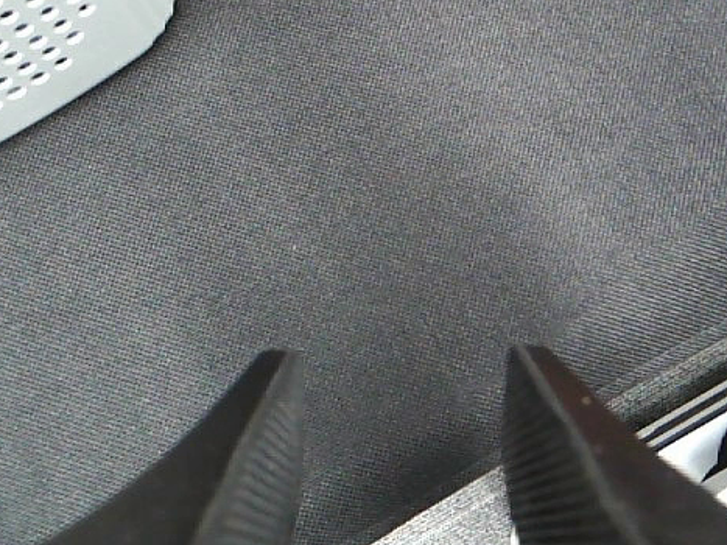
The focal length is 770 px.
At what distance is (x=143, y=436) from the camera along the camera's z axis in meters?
0.310

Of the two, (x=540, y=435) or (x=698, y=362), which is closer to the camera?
(x=540, y=435)

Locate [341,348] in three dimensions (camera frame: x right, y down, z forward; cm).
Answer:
(-0.8, 3.0, 30.8)

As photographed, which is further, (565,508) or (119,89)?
(119,89)

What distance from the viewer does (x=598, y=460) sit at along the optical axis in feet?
0.279

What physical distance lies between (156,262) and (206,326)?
0.034 meters

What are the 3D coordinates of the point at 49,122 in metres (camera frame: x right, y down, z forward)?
(-0.133, -0.064, 0.330)

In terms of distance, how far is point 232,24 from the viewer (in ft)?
1.081

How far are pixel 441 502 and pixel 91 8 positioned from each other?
0.720 ft

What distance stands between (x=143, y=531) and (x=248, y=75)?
27.6cm

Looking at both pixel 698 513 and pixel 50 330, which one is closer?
pixel 698 513

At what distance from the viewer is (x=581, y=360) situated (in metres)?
0.300

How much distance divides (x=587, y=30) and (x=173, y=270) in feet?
0.656

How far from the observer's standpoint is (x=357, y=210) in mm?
315

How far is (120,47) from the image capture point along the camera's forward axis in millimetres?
304

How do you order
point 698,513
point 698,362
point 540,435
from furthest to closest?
point 698,362
point 540,435
point 698,513

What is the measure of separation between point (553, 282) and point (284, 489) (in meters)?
0.216

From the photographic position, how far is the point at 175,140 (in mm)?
325

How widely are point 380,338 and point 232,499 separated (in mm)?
228

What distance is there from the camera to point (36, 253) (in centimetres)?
32.3

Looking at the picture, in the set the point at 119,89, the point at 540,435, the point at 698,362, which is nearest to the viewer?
the point at 540,435

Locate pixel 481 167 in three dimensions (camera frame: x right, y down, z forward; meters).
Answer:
(0.049, -0.043, 0.313)

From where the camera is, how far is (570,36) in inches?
12.47
